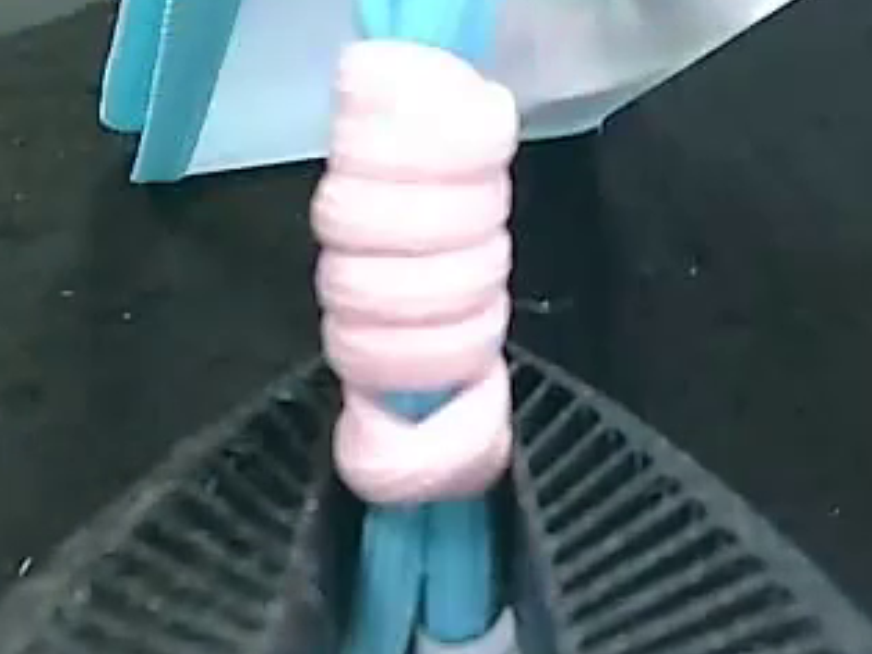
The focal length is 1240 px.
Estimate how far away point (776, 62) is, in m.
0.35
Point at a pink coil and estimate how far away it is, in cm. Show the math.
Position in the image: (413, 187)
Endpoints: (406, 503), (418, 46)
Apparent span = √((418 - 406)² + (503 - 46)²) = 457 px
True span ≈ 4.0 cm
Depth = focal length × true span / apparent span = 1240 × 4.0 / 457 = 10.9 cm
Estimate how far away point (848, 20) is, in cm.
37.0
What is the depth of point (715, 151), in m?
0.33
